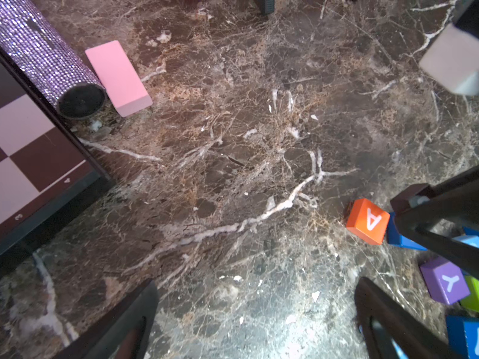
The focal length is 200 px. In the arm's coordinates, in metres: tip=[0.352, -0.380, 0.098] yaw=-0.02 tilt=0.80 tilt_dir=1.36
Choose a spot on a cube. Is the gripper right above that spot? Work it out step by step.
Cube: at (471, 337)
Where the gripper would land: (237, 268)
Offset right in the image: about 0.203 m
Offset up in the image: about -0.056 m
Image right, in the arm's axes = (cos(yaw), sin(yaw)) = (cos(-0.02), sin(-0.02)) = (1.000, -0.020)
Image up, in the arm's axes = (-sin(yaw), cos(yaw)) = (0.020, 1.000)
Move = offset right * image right + offset up * image up = 0.203 * (1.000, -0.020) + (-0.056) * (0.020, 1.000) = (0.202, -0.060) m
New position = tip + move = (0.352, -0.380) + (0.202, -0.060) = (0.554, -0.440) m
Distance to move = sqrt(0.202^2 + (-0.060)^2) = 0.211 m
Lined up (within 0.02 m)? 0.211 >= 0.02, so no
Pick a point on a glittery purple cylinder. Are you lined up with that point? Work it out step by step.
Glittery purple cylinder: at (79, 101)
Where the gripper would land: (237, 268)
Offset right in the image: about -0.131 m
Offset up in the image: about 0.120 m
Image right, in the arm's axes = (cos(yaw), sin(yaw)) = (cos(-0.02), sin(-0.02)) = (1.000, -0.020)
Image up, in the arm's axes = (-sin(yaw), cos(yaw)) = (0.020, 1.000)
Move = offset right * image right + offset up * image up = -0.131 * (1.000, -0.020) + 0.120 * (0.020, 1.000) = (-0.129, 0.123) m
New position = tip + move = (0.352, -0.380) + (-0.129, 0.123) = (0.223, -0.257) m
Distance to move = sqrt((-0.129)^2 + 0.123^2) = 0.178 m
Lined up (within 0.02 m)? 0.178 >= 0.02, so no
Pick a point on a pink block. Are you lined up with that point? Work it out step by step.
Pink block: at (113, 68)
Where the gripper would land: (237, 268)
Offset right in the image: about -0.114 m
Offset up in the image: about 0.157 m
Image right, in the arm's axes = (cos(yaw), sin(yaw)) = (cos(-0.02), sin(-0.02)) = (1.000, -0.020)
Image up, in the arm's axes = (-sin(yaw), cos(yaw)) = (0.020, 1.000)
Move = offset right * image right + offset up * image up = -0.114 * (1.000, -0.020) + 0.157 * (0.020, 1.000) = (-0.111, 0.159) m
New position = tip + move = (0.352, -0.380) + (-0.111, 0.159) = (0.241, -0.221) m
Distance to move = sqrt((-0.111)^2 + 0.159^2) = 0.194 m
Lined up (within 0.02 m)? 0.194 >= 0.02, so no
